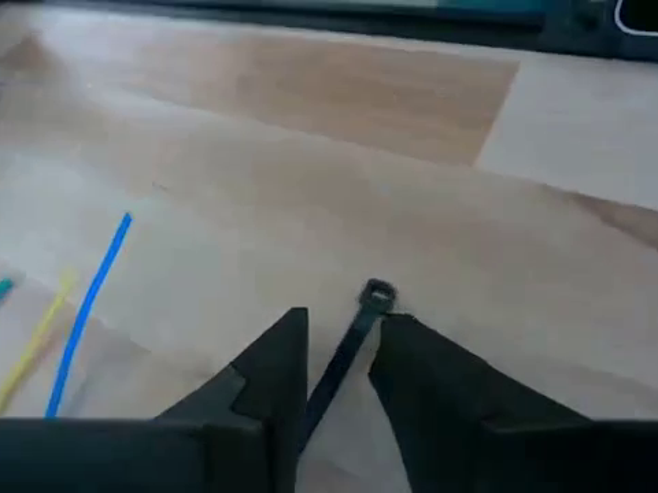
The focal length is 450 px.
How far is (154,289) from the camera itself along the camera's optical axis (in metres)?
0.140

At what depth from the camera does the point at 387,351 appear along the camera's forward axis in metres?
0.097

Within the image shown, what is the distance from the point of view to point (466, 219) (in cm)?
12.3

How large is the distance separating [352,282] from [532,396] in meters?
0.064

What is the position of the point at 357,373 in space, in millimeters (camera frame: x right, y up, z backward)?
(7, -32, -111)

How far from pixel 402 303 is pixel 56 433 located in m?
0.094

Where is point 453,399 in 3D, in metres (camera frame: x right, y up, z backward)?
(0.018, -0.023, -0.066)

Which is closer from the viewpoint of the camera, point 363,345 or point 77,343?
point 363,345

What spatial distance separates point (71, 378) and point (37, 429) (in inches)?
4.62

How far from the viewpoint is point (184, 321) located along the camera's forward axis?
132mm

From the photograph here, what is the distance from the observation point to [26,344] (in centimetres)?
14.4

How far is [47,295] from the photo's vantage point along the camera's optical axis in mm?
151

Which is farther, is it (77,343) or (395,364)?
(77,343)

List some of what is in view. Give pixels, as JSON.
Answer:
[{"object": "thin black plastic zip tie", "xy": [350, 348]}]

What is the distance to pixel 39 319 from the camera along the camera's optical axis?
14.6 cm

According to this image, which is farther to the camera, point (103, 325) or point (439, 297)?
point (103, 325)

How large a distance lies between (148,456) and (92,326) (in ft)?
0.401

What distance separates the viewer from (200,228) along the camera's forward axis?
0.476 feet
